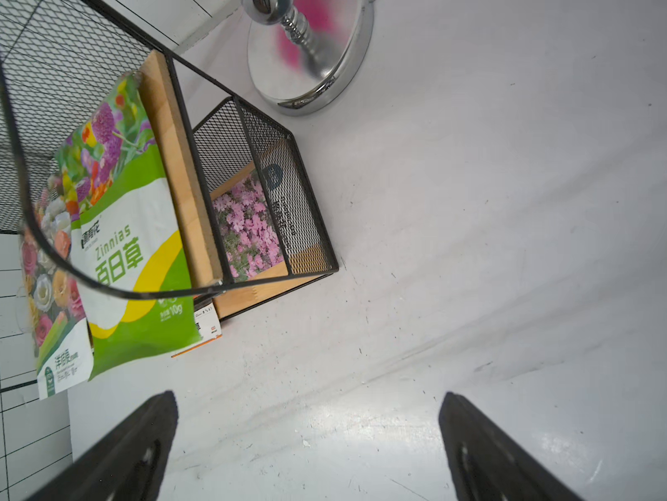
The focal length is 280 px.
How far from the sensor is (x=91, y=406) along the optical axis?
534 millimetres

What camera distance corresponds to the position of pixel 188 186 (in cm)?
16.1

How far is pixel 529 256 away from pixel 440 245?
6.4 cm

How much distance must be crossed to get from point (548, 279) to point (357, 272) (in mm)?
152

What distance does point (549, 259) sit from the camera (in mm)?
229

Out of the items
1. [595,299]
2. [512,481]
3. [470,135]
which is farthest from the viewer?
[470,135]

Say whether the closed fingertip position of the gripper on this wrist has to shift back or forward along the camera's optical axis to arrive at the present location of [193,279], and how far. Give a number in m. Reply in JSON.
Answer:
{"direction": "forward", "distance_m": 0.062}

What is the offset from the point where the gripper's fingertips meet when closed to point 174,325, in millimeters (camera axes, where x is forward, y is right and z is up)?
(63, -87, 10)

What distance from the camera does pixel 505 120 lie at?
0.239 m

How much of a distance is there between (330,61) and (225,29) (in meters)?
0.197

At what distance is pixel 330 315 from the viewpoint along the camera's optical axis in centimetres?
30.3

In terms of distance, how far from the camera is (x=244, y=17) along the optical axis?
0.350 meters

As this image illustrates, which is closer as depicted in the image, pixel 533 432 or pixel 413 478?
pixel 533 432

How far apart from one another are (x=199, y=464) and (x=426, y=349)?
1.227ft

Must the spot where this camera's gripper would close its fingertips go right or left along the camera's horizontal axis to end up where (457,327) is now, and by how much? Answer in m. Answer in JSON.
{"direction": "right", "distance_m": 0.115}

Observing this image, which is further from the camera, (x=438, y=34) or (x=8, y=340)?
(x=8, y=340)

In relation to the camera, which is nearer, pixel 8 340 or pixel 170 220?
pixel 170 220

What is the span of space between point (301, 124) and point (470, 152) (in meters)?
0.176

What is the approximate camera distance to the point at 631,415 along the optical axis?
211 millimetres

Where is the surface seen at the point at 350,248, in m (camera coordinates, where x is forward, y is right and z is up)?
(0.294, 0.016, 0.002)

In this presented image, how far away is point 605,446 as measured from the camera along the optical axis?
21.7 centimetres

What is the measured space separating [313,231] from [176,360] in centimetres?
31.3

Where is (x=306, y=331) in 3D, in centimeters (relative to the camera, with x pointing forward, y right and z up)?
(31.6, -3.2, -8.6)

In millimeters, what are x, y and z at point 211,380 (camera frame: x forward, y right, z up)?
(383, -174, -172)

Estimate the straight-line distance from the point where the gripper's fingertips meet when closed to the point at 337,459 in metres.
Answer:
0.259

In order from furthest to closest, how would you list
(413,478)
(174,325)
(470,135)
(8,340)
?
1. (8,340)
2. (413,478)
3. (470,135)
4. (174,325)

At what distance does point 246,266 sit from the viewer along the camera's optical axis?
0.323 meters
